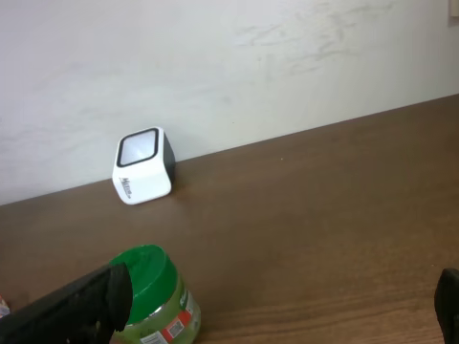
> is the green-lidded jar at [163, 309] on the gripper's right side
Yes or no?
No.
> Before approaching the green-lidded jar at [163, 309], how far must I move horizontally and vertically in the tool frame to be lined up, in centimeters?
Left by 8.3 cm, then down by 11.7 cm.
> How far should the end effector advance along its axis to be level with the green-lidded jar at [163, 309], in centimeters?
9.3 cm.
